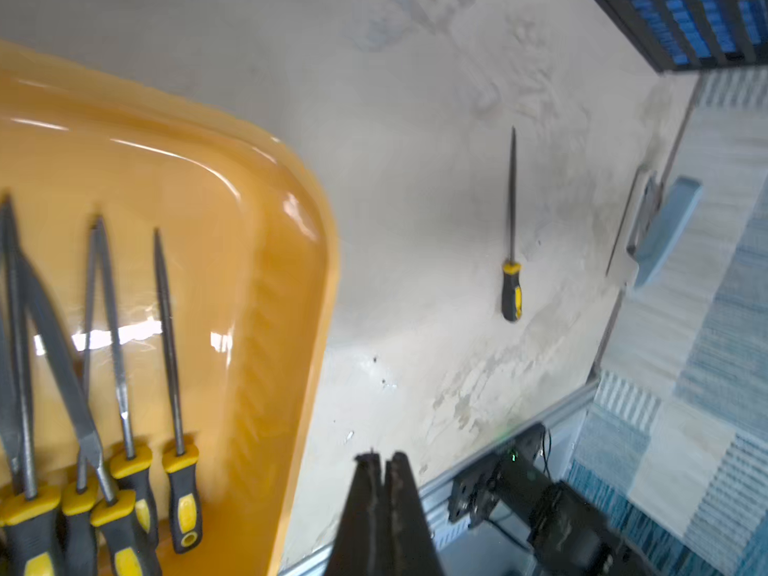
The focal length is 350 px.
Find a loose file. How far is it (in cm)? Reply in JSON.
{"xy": [511, 230], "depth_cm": 32.2}
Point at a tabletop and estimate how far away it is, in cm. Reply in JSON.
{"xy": [416, 78], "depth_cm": 21.5}
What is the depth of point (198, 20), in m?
0.14
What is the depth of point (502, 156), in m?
0.28
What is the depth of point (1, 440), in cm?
14.5
